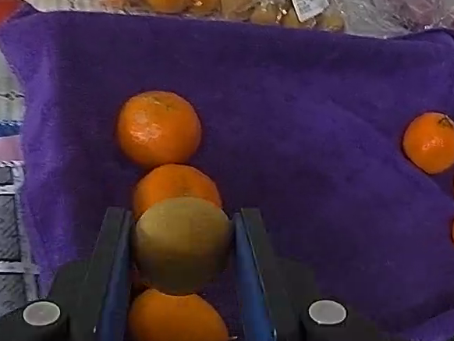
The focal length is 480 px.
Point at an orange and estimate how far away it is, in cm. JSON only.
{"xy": [157, 123], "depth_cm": 23.0}
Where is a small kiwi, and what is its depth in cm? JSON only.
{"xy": [182, 239], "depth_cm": 10.9}
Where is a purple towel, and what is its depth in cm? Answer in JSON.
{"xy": [304, 116], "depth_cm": 30.6}
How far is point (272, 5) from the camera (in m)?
0.342
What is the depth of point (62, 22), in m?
0.250
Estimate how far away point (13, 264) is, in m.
0.191
